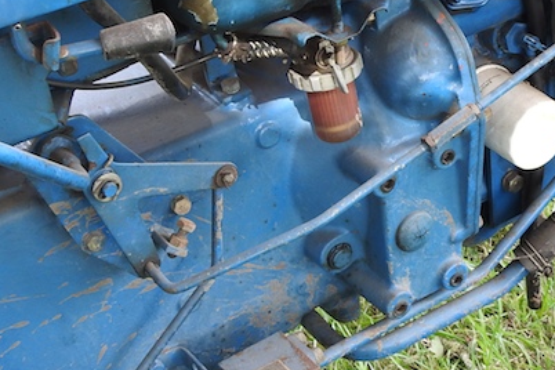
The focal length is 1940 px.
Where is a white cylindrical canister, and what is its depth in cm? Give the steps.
Pixel: (522, 120)
Endpoints: (481, 66), (550, 160)
Size in the image = √((550 - 481)² + (160 - 66)²) = 117 px
Actual size ≈ 11.4 cm
Distance from the camera = focal length × actual size / size in the image = 1940 × 11.4 / 117 = 189.0 cm
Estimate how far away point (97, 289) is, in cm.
177.1
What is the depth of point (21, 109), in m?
1.596
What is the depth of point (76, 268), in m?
1.746
